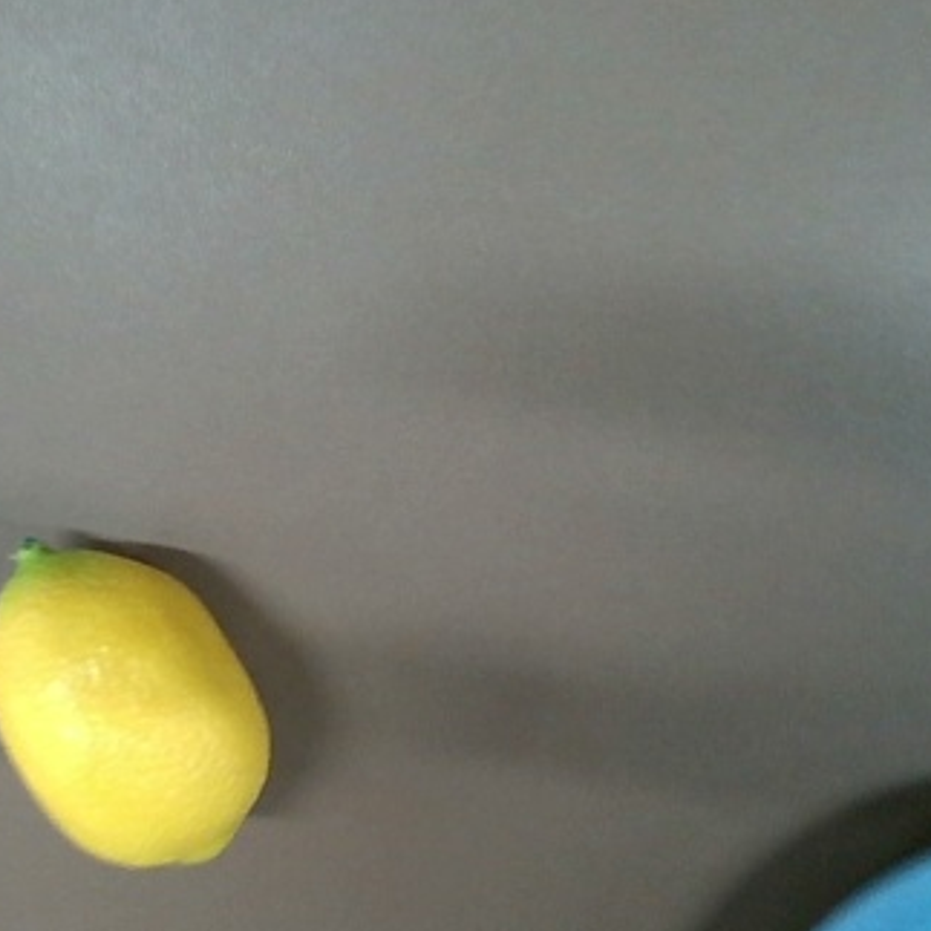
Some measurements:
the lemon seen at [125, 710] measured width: 0.061 m.
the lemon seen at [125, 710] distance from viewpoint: 0.264 m.
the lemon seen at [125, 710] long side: 0.091 m.
